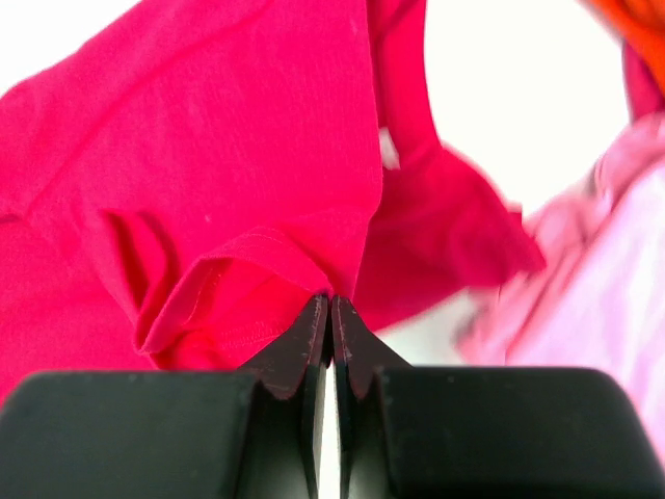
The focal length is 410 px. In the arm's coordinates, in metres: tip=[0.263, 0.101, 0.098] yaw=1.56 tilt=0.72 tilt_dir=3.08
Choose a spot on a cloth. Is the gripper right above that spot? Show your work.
Cloth: at (589, 312)
Spot straight below the gripper: (325, 265)
Error right in the picture ≈ 0.153 m
Error up in the picture ≈ -0.029 m
Picture right, in the arm's axes = (cos(yaw), sin(yaw)) = (cos(1.56), sin(1.56)) = (0.011, 1.000)
Picture up, in the arm's axes = (-sin(yaw), cos(yaw)) = (-1.000, 0.011)
Move = error right × picture right + error up × picture up = 0.153 × (0.011, 1.000) + (-0.029) × (-1.000, 0.011) = (0.031, 0.153) m
Target = tip + move = (0.263, 0.101) + (0.031, 0.153) = (0.294, 0.254) m
Distance to move = √(0.031² + 0.153²) = 0.156 m
Lined up (within 0.02 m)? 0.156 ≥ 0.02, so no
